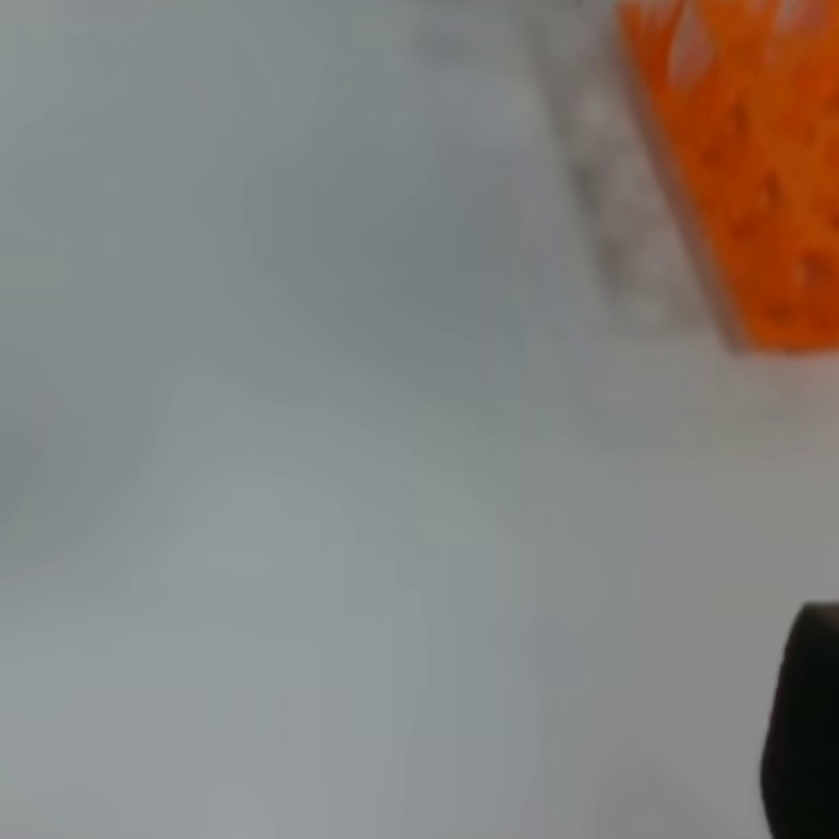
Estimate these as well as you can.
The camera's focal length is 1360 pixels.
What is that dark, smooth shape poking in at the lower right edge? Probably part of the gripper
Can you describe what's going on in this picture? The view is mostly a plain, pale grey surface, rather blurry and softly shaded. A bright orange object with darker spots is partly visible in the top right corner, and a black shape cuts into the bottom right.
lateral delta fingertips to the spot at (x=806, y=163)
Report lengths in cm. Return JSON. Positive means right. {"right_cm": 18.0}
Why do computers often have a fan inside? A fan moves air over hot parts such as the processor so they don't overheat.
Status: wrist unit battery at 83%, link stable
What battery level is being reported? 83%
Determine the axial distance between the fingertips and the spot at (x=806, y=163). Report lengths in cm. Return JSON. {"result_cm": 31.4}
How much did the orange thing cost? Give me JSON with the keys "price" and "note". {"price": null, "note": "The price can't be told from the photo."}
